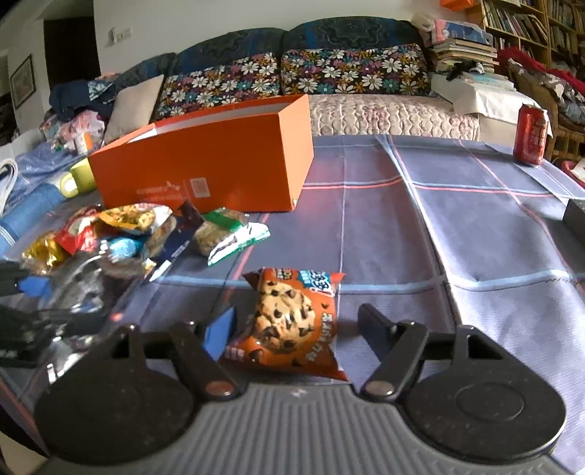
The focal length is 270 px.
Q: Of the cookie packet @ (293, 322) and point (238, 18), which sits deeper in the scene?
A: Point (238, 18).
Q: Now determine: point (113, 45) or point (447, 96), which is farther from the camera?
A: Point (113, 45).
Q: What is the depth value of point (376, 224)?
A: About 24 centimeters.
